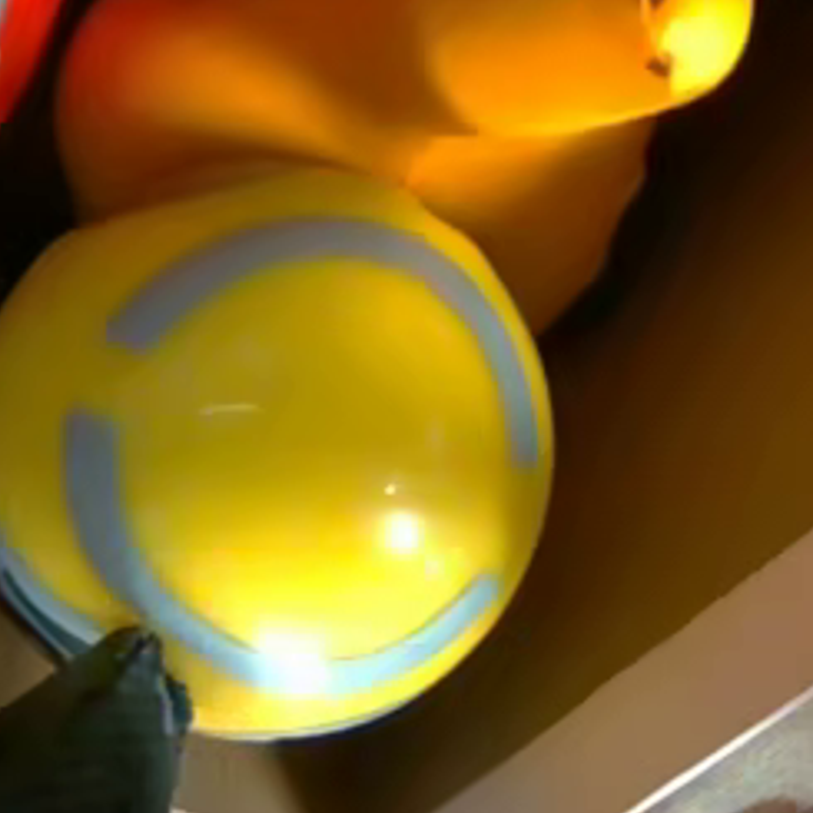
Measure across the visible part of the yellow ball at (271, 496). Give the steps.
Real size ~ 5.2 cm
Endpoints: (192, 200), (334, 729)
Apparent size = sqrt((334 - 192)**2 + (729 - 200)**2) = 548 px
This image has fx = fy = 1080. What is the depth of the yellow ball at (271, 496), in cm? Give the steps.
Distance = focal length * real size / apparent size = 1080 * 5.2 / 548 = 10.2 cm
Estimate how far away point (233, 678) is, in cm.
9.9
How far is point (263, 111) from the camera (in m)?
0.105
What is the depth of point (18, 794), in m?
0.067
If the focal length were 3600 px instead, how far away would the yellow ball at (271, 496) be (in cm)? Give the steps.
Distance = focal length * real size / apparent size = 3600 * 5.2 / 548 = 34.2 cm
